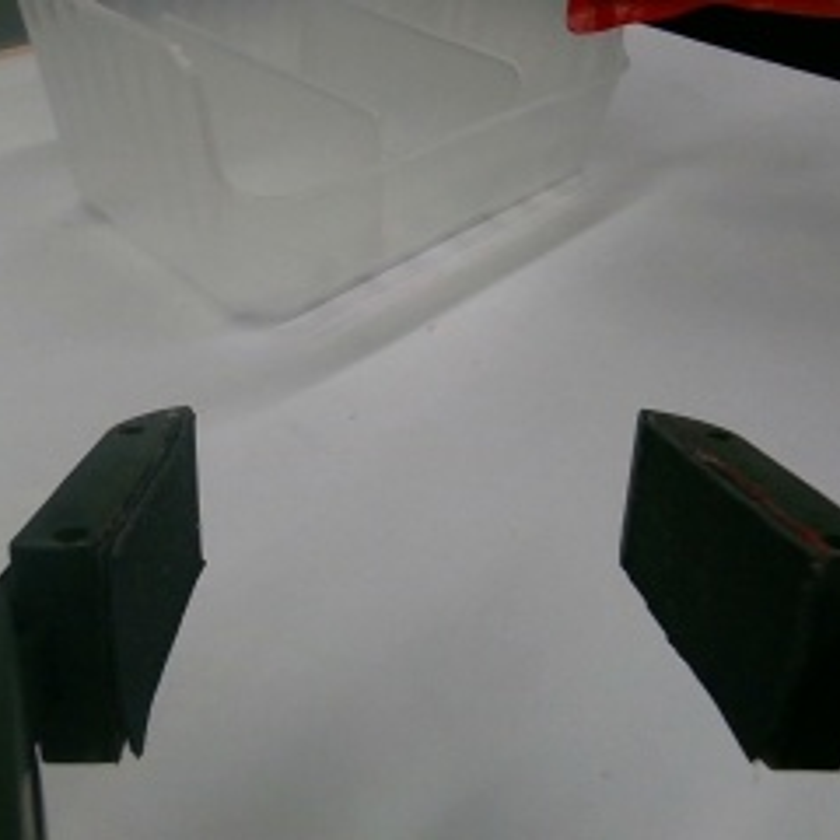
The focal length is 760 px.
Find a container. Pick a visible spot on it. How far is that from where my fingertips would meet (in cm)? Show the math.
Where the fingertips would meet: pixel (408, 464), depth: about 11.2 cm
Container: pixel (295, 131), depth: about 27.6 cm
Forward = object depth - fingertip depth = 27.6 - 11.2 = 16.4 cm
Right of the fingertips: about -2.5 cm
Down from the fingertips: about -11.1 cm
Total distance = sqrt(forward^2 + right^2 + down^2) = sqrt(16.4^2 + (-2.5)^2 + (-11.1)^2) = 20.0 cm
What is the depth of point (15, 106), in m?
0.381
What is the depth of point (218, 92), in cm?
29.8
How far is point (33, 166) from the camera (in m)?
0.337
